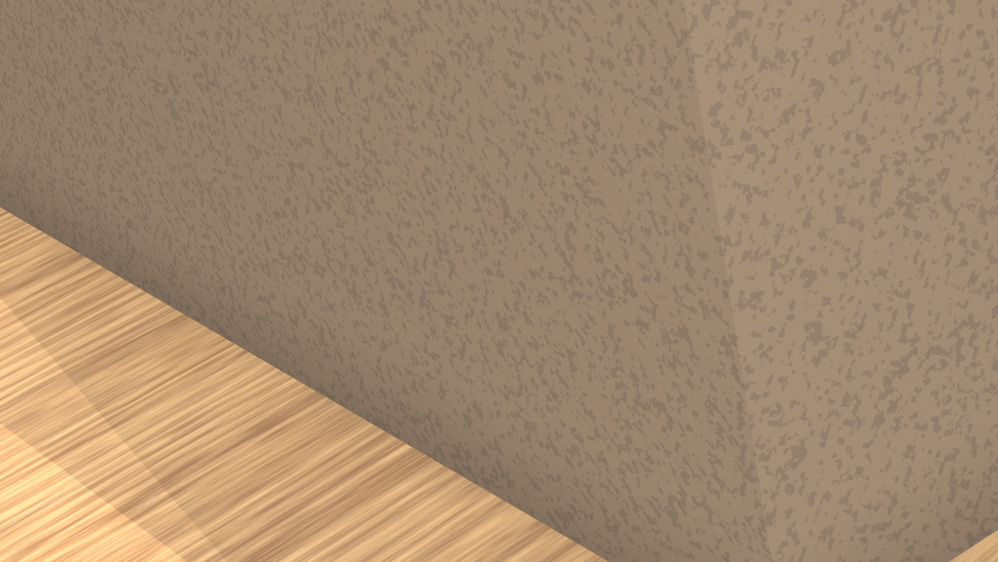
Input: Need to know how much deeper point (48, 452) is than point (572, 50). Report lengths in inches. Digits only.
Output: 8.0
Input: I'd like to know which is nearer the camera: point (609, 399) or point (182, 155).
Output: point (609, 399)
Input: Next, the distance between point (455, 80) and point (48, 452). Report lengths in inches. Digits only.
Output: 8.9
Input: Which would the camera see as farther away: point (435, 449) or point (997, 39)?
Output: point (435, 449)
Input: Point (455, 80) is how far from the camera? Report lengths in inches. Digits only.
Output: 24.0
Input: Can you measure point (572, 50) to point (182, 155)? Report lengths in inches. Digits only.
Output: 9.5
